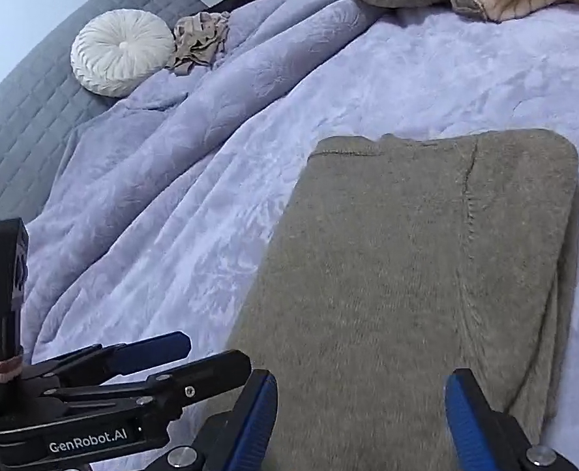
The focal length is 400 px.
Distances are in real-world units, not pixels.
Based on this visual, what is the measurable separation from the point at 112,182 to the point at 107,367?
0.459m

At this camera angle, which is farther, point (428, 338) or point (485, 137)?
point (485, 137)

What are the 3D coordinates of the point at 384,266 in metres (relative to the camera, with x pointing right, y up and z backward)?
(0.060, -0.019, -0.248)

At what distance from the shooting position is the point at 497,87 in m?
0.292

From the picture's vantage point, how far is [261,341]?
26.3cm

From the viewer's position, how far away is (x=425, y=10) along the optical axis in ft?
1.620

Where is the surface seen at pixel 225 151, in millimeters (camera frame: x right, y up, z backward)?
(-93, 119, -558)

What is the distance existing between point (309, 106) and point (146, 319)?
0.319 m

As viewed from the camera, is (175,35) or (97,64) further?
(175,35)

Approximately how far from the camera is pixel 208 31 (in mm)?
1164

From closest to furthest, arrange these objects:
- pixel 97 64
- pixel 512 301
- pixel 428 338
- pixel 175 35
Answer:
pixel 512 301, pixel 428 338, pixel 97 64, pixel 175 35

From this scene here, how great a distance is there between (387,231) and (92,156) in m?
1.042

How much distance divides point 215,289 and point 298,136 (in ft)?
0.622

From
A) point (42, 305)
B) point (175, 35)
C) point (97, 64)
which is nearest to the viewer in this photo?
point (42, 305)

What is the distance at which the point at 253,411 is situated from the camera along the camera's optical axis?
9.7 centimetres

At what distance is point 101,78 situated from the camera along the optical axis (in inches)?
44.97

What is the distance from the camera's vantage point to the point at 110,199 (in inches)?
23.39

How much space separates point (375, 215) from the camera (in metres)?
0.277

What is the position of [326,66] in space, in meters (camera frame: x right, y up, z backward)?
(0.047, 0.253, -0.560)

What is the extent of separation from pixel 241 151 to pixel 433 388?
404 mm

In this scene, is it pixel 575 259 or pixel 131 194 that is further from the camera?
pixel 131 194

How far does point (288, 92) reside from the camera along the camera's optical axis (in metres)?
0.601

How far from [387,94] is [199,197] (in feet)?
0.895
